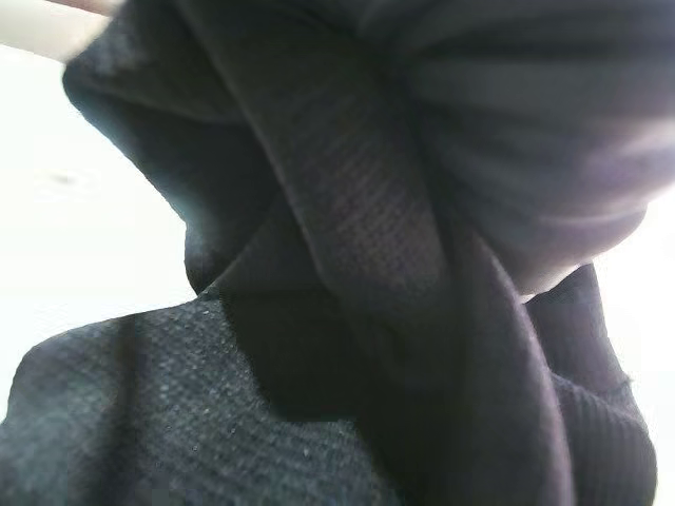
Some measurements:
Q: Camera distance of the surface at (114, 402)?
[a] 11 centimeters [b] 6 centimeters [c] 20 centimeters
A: b
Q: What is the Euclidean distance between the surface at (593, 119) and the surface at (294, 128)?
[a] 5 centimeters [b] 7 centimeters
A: a
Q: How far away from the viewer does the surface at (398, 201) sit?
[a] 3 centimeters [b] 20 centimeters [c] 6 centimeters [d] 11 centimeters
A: c
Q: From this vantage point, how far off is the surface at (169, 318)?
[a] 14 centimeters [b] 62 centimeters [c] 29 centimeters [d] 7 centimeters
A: d
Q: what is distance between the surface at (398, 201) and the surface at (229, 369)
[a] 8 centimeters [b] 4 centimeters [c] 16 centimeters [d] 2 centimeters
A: b
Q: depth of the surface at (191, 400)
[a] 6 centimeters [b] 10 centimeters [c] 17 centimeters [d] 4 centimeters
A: a
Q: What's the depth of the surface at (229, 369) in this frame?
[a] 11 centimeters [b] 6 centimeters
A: b
